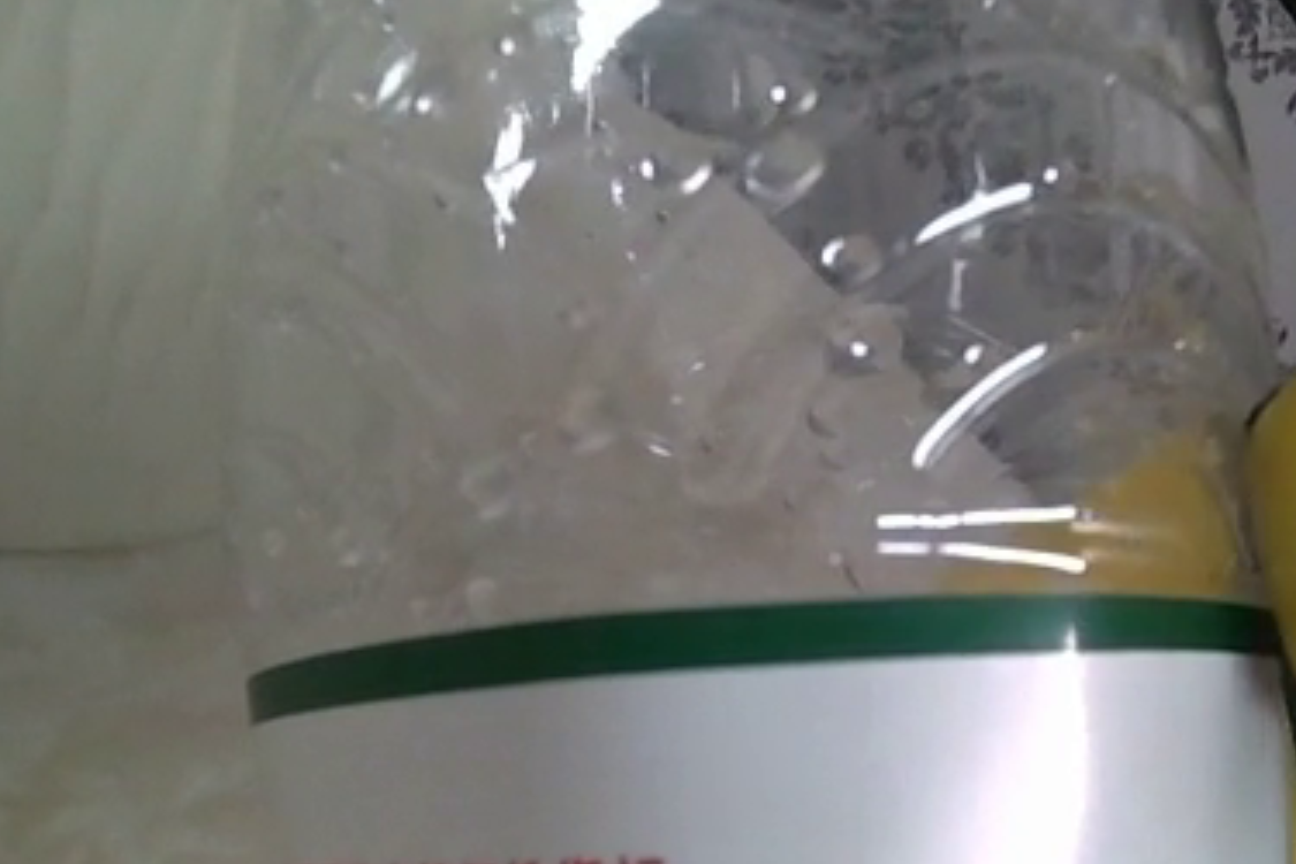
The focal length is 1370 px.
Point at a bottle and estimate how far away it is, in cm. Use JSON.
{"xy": [755, 347], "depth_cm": 6.1}
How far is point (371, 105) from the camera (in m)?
0.070
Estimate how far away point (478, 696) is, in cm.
5.5
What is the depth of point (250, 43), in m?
0.221
